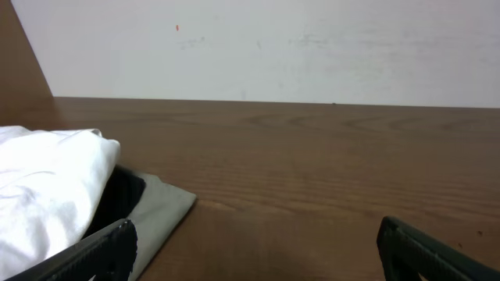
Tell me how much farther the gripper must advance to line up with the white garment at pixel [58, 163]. 125 mm
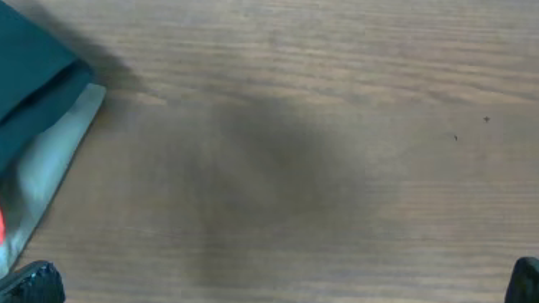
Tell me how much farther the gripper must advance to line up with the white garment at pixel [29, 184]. 213 mm
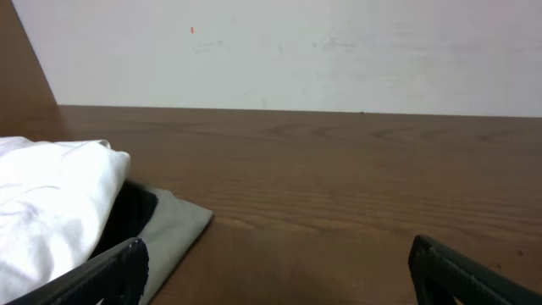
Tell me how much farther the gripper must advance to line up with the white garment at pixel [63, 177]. 126 mm
